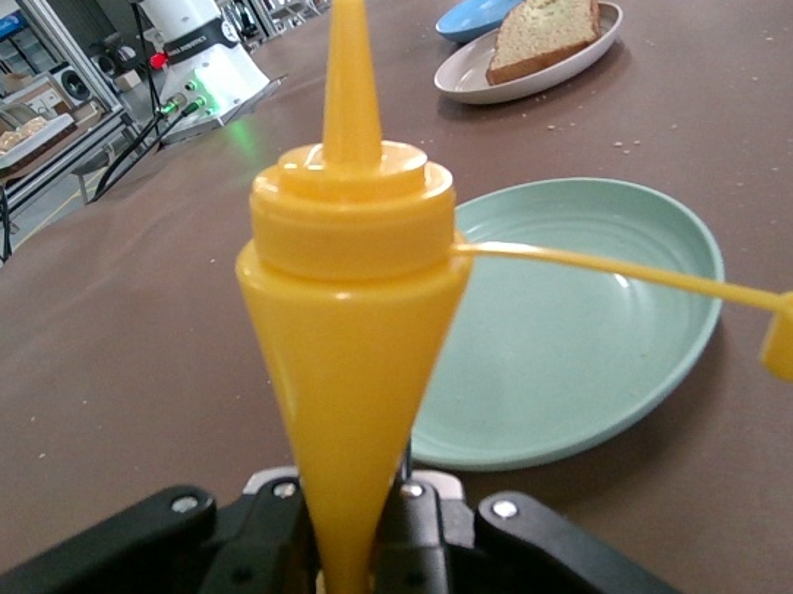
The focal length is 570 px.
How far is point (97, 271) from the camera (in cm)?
63.4
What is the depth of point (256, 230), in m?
0.095
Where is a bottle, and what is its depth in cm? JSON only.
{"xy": [348, 271], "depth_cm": 9.1}
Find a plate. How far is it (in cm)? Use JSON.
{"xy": [559, 356], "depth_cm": 26.6}
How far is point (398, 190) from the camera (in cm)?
9.3
